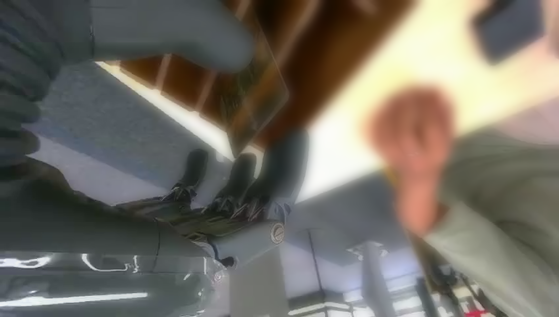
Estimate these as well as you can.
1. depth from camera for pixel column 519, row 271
41.4 cm.
